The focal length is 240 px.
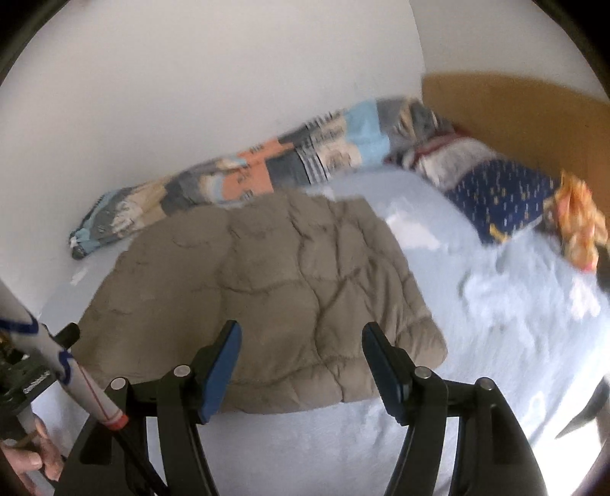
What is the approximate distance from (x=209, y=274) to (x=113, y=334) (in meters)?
0.18

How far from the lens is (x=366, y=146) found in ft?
2.26

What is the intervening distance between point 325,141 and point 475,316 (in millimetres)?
708

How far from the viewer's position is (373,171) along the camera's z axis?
29.65 inches

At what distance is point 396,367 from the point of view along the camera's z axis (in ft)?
0.24

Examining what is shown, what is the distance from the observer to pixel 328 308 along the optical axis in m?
0.23

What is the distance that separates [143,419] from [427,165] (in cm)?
83.8

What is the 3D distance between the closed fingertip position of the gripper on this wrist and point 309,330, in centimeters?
9.5

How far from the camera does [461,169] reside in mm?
527

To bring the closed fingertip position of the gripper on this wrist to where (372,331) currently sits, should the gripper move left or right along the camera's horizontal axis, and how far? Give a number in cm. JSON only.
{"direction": "right", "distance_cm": 3.0}

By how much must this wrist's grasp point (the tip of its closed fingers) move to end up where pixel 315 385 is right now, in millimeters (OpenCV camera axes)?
(11, 70, 54)

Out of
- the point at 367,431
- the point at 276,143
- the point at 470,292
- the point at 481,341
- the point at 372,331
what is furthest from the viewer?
the point at 276,143

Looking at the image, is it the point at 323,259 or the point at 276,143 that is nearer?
the point at 323,259

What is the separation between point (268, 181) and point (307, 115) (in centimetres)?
60.1

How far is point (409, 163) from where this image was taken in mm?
724

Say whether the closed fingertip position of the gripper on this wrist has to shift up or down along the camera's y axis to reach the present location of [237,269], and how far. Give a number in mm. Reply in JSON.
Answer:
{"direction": "up", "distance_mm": 27}

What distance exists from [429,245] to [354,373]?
12.30 inches

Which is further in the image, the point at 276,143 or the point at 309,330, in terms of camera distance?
the point at 276,143

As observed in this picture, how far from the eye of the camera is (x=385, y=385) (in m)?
0.08

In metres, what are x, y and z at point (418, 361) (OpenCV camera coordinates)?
(0.103, 0.087, 0.176)

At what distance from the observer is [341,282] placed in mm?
259

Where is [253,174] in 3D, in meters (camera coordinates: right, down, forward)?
(-0.162, -0.291, 0.738)

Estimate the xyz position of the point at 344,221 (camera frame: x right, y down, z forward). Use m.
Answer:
(0.063, -0.061, 0.343)

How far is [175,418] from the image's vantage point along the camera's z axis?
0.163 feet

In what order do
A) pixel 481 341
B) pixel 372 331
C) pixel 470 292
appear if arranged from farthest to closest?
1. pixel 470 292
2. pixel 481 341
3. pixel 372 331

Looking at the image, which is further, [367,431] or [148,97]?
[148,97]

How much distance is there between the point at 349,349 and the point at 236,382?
4.24 inches
